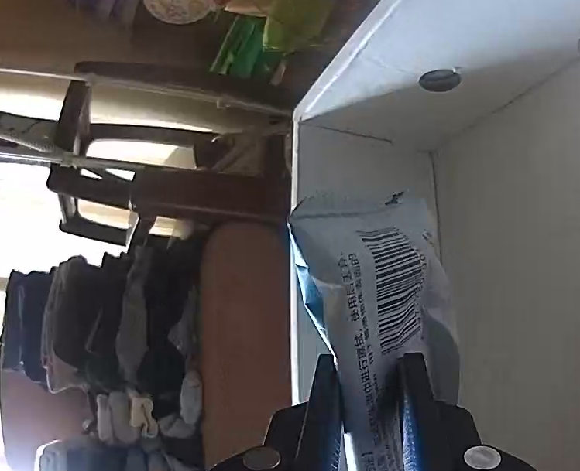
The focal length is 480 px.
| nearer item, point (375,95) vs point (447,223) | point (375,95) |
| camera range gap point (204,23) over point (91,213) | 245 millimetres |
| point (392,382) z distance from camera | 110 millimetres |
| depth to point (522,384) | 212 millimetres |
